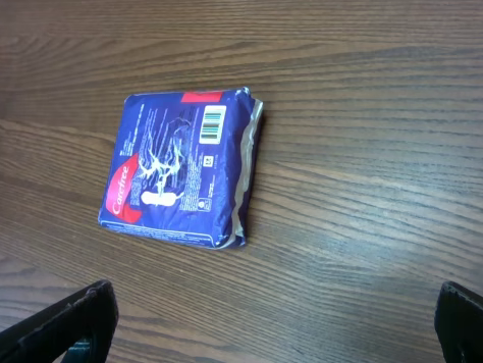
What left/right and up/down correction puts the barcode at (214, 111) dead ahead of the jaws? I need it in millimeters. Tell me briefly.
The move is 49 millimeters to the left and 9 millimeters up.
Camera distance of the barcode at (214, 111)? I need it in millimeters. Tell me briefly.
267 millimeters or so.
